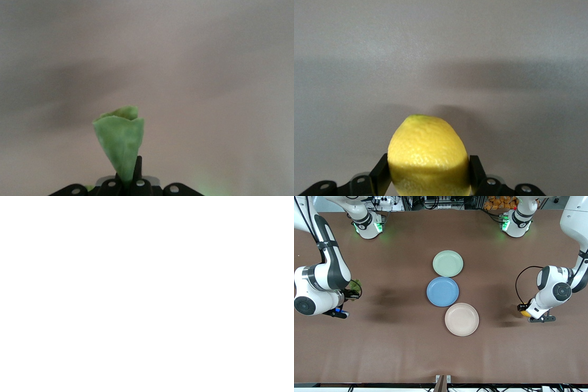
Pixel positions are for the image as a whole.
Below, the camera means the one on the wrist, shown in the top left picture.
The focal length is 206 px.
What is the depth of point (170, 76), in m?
0.31
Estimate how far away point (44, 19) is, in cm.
24.1
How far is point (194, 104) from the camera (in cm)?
34.6
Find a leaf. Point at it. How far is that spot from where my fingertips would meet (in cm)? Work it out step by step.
Where the fingertips would meet: at (131, 165), depth ≈ 16.4 cm
Leaf: at (121, 144), depth ≈ 13.0 cm
Ahead = object depth − fingertip depth = 13.0 − 16.4 = -3.4 cm
Right of the fingertips ≈ -0.4 cm
Down from the fingertips ≈ -2.6 cm
Straight-line distance = √(ahead² + right² + down²) = √((-3.4)² + (-0.4)² + (-2.6)²) = 4.3 cm
